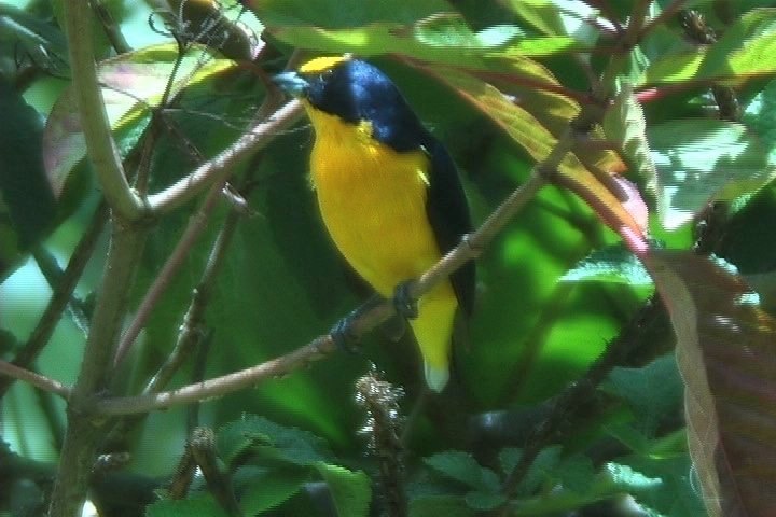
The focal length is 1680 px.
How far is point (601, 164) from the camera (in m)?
0.370
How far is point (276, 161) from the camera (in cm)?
57.0
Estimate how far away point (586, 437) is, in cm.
55.3
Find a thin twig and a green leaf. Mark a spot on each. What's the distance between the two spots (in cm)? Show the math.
Thin twig: at (328, 341), depth ≈ 42.9 cm
Green leaf: at (123, 100), depth ≈ 45.5 cm
Difference across the image ≈ 8.5 cm
Depth difference = 45.5 - 42.9 = 2.6 cm
Straight-line distance = √(difference across the image² + depth difference²) = √(8.5² + 2.6²) = 8.9 cm
